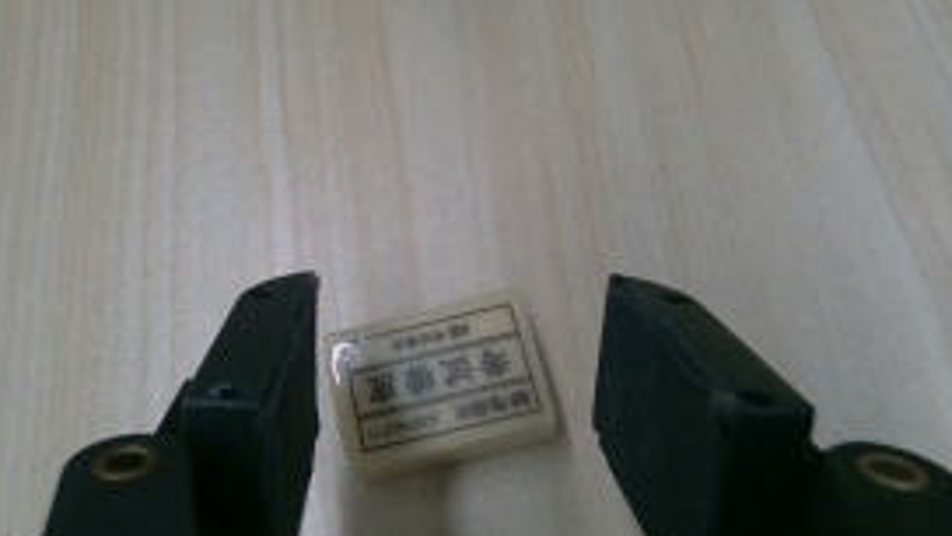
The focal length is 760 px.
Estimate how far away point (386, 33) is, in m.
0.158
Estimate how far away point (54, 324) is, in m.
0.142
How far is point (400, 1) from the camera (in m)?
0.161
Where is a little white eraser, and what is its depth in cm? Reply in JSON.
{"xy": [439, 387], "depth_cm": 11.6}
